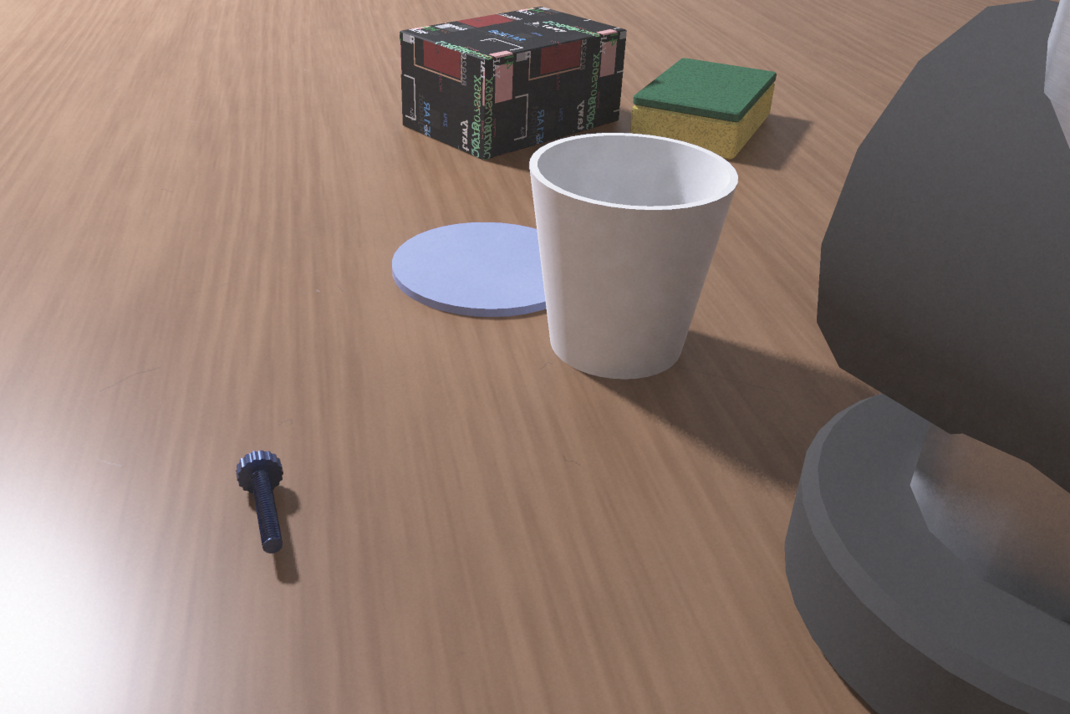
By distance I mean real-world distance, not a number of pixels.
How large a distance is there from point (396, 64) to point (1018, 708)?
64.4 centimetres

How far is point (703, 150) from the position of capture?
376 millimetres

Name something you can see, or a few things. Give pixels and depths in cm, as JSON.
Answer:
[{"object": "bolt", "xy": [262, 484], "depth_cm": 29.7}, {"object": "cup", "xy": [625, 252], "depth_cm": 33.6}]

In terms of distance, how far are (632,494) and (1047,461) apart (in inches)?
5.32

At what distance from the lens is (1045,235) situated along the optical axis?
0.637 feet

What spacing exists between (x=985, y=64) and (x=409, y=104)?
43.9 centimetres

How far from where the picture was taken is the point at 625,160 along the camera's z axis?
0.391 m

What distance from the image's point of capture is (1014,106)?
206mm

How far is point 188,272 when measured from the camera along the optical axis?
1.426 feet

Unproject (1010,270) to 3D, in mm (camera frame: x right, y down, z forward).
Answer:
(100, -18, 200)

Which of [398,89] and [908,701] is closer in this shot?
[908,701]

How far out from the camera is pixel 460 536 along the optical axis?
296mm

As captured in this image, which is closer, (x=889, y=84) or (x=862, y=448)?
(x=862, y=448)

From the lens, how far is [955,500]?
243 mm

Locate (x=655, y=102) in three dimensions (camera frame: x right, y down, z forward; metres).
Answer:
(0.075, -0.157, 0.587)

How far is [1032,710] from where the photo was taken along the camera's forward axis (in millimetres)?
211

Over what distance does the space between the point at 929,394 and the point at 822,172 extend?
14.69 inches

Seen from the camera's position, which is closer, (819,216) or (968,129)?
(968,129)
